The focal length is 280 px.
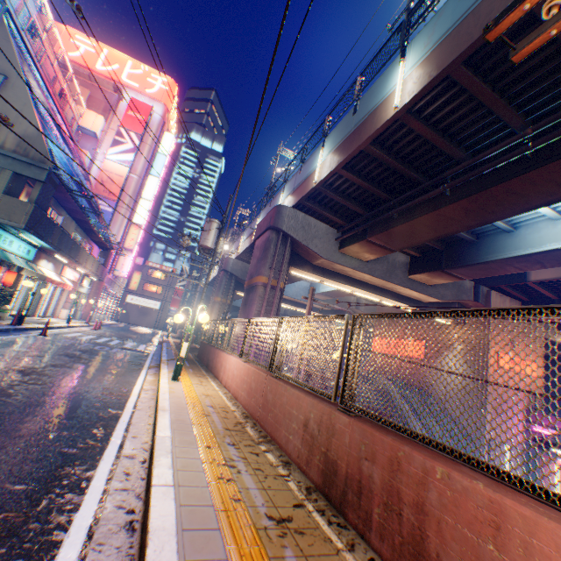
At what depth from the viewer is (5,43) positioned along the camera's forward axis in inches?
508

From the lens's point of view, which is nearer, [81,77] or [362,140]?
[362,140]

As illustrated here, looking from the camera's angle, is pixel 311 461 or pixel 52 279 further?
pixel 52 279

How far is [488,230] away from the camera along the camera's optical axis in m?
14.2

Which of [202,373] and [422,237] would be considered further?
[422,237]

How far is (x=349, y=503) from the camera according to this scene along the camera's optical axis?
9.80 ft

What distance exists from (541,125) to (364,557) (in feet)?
34.7

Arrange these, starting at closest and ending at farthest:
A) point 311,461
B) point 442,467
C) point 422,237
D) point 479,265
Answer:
point 442,467, point 311,461, point 422,237, point 479,265

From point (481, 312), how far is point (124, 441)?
4.94 metres

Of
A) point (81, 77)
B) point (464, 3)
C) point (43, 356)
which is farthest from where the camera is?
point (81, 77)

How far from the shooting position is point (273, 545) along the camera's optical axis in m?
2.41

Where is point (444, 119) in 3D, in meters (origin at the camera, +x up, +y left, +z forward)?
(5.11, -5.22, 8.91)

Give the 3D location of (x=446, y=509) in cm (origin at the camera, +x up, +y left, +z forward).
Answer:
(-173, -125, 212)

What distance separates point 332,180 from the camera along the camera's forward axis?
1310cm

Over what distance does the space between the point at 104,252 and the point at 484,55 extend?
31837 mm

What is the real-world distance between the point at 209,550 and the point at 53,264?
870 inches

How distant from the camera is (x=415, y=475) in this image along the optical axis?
94.8 inches

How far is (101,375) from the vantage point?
7996 mm

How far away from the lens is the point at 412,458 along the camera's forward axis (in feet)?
8.13

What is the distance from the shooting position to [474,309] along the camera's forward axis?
228 centimetres

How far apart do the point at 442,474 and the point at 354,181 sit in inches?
469

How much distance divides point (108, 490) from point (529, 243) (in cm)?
1636

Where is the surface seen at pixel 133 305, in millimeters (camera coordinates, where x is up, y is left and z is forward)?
(-4893, 28756, 54938)
